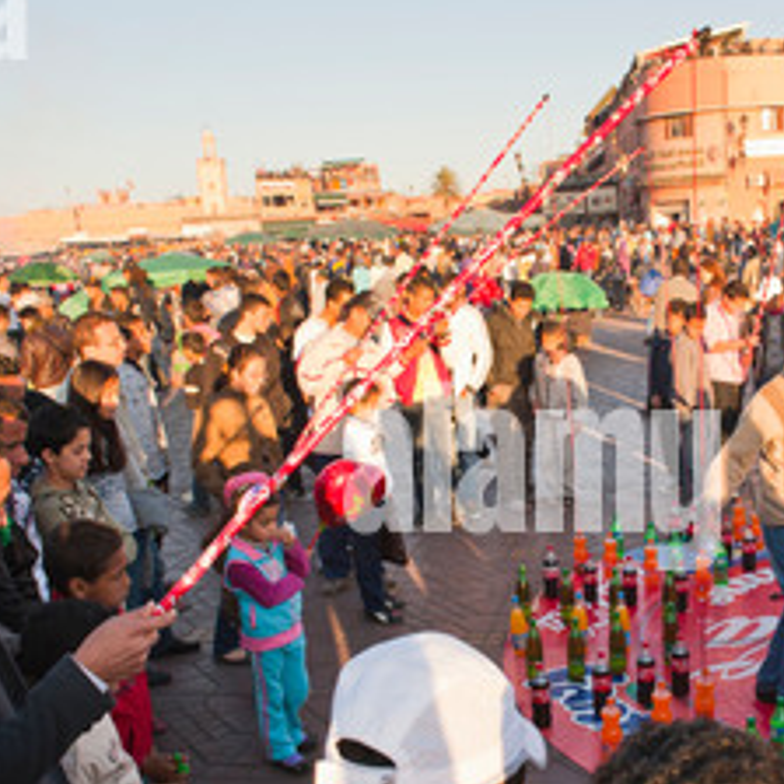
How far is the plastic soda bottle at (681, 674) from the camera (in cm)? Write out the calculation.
Edge pixels: (680, 641), (680, 699)
Physical size ≈ 35.0 cm
Size in the image = 699 − 641 = 58 px
Focal length ≈ 1000 px
Distance = focal length × physical size ÷ size in the image = 1000 × 35.0 ÷ 58 = 603.4 cm
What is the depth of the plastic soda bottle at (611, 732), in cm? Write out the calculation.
Edge pixels: (611, 700), (611, 753)
Physical size ≈ 29.4 cm
Size in the image = 753 − 700 = 53 px
Distance = focal length × physical size ÷ size in the image = 1000 × 29.4 ÷ 53 = 554.7 cm
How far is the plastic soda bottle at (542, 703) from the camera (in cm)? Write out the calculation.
Edge pixels: (539, 675), (543, 730)
Physical size ≈ 32.3 cm
Size in the image = √((543 − 539)² + (730 − 675)²) = 55 px
Distance = focal length × physical size ÷ size in the image = 1000 × 32.3 ÷ 55 = 587.3 cm
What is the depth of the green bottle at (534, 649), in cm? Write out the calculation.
Edge pixels: (532, 616), (535, 680)
Physical size ≈ 41.4 cm
Size in the image = √((535 − 532)² + (680 − 616)²) = 64 px
Distance = focal length × physical size ÷ size in the image = 1000 × 41.4 ÷ 64 = 646.9 cm
